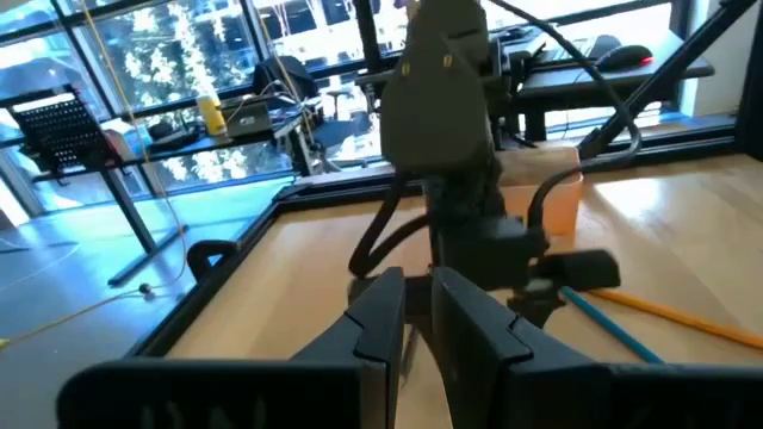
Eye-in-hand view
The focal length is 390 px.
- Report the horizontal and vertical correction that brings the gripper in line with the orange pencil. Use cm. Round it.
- 24 cm right, 12 cm down.
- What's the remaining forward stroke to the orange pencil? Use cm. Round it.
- 14 cm.
